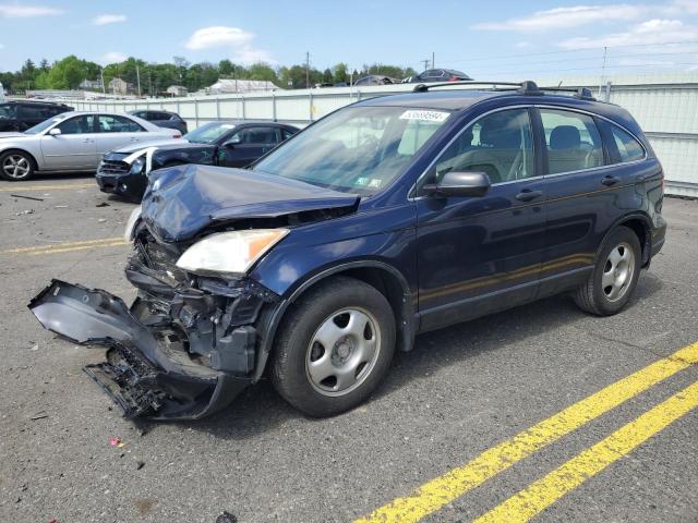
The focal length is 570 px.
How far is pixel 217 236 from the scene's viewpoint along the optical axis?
2.91 meters

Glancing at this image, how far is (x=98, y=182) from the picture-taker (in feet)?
35.0

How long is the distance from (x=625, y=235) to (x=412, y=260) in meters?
2.38

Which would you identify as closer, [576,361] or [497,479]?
[497,479]

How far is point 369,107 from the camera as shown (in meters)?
4.27

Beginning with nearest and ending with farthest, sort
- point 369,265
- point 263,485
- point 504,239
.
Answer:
point 263,485
point 369,265
point 504,239

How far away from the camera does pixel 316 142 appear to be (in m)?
4.25

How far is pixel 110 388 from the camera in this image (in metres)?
3.19

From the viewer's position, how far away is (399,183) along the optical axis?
3.37 metres

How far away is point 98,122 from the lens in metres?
13.4

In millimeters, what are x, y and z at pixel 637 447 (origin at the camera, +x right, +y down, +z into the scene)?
(1520, 980, 2994)

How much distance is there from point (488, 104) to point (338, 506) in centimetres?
271

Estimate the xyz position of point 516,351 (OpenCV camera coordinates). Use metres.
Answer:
(1.23, 0.66, 4.17)

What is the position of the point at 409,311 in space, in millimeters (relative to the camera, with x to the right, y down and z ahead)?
(366, 300, 3434)

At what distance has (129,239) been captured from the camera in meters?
4.00

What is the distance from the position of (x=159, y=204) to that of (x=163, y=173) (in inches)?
21.8

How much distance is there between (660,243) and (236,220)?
4068 mm

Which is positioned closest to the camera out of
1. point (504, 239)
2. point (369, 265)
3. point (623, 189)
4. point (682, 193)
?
point (369, 265)

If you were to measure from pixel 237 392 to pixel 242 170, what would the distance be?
1.78 metres

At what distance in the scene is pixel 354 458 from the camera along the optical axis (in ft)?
9.49

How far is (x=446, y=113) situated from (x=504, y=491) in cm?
230

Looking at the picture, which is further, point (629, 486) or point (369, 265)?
point (369, 265)

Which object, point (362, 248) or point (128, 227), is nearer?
point (362, 248)
